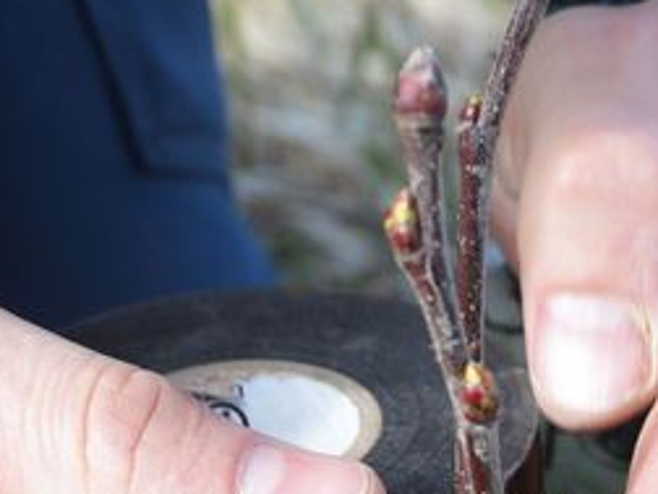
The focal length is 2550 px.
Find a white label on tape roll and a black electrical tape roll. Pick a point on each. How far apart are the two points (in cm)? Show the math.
White label on tape roll: pixel (288, 403), depth ≈ 32.1 cm
Black electrical tape roll: pixel (325, 354), depth ≈ 33.1 cm
Gap in the image plane ≈ 0.8 cm
Depth gap = 33.1 - 32.1 = 1.0 cm
Straight-line distance = sqrt(gap in the image plane^2 + depth gap^2) = sqrt(0.8^2 + 1.0^2) = 1.3 cm
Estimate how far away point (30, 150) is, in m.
0.423
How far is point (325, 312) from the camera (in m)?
0.340
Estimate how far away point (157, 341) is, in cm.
33.3
